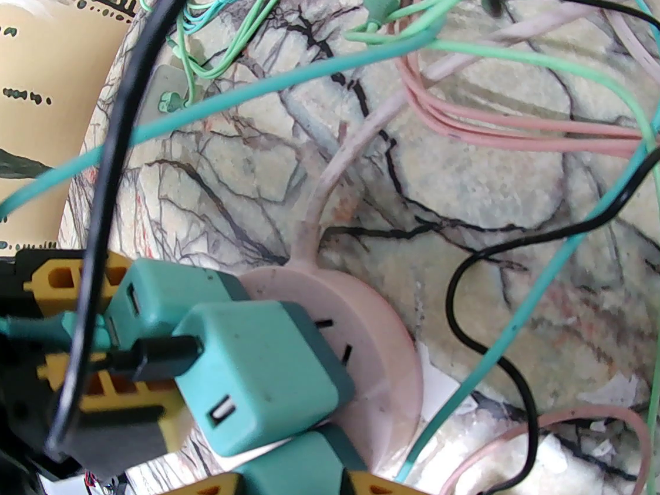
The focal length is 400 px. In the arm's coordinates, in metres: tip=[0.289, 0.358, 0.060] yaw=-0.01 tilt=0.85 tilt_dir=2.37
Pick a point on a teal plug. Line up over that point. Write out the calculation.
Teal plug: at (292, 475)
Where the gripper would land: (372, 423)
Offset right in the picture: about -0.005 m
Offset up in the picture: about -0.006 m
Picture right, in the arm's axes = (cos(yaw), sin(yaw)) = (cos(-0.01), sin(-0.01)) = (1.000, -0.010)
Picture up, in the arm's axes = (-sin(yaw), cos(yaw)) = (0.010, 1.000)
Move = offset right * picture right + offset up * picture up = -0.005 * (1.000, -0.010) + (-0.006) * (0.010, 1.000) = (-0.005, -0.006) m
Goal = tip + move = (0.289, 0.358) + (-0.005, -0.006) = (0.284, 0.352) m
Distance to move = sqrt((-0.005)^2 + (-0.006)^2) = 0.008 m
Lined up already (within 0.02 m)? 0.008 < 0.02, so yes
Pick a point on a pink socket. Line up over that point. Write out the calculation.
Pink socket: at (382, 369)
Where the gripper would land: (372, 423)
Offset right in the picture: about 0.002 m
Offset up in the picture: about 0.018 m
Picture right, in the arm's axes = (cos(yaw), sin(yaw)) = (cos(-0.01), sin(-0.01)) = (1.000, -0.010)
Picture up, in the arm's axes = (-sin(yaw), cos(yaw)) = (0.010, 1.000)
Move = offset right * picture right + offset up * picture up = 0.002 * (1.000, -0.010) + 0.018 * (0.010, 1.000) = (0.002, 0.018) m
Goal = tip + move = (0.289, 0.358) + (0.002, 0.018) = (0.291, 0.376) m
Distance to move = sqrt(0.002^2 + 0.018^2) = 0.018 m
Lined up already (within 0.02 m)? 0.018 < 0.02, so yes
